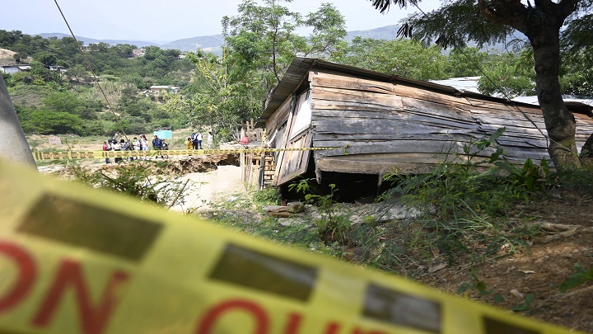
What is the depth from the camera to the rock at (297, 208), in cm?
875.0
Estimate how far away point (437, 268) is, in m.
3.875
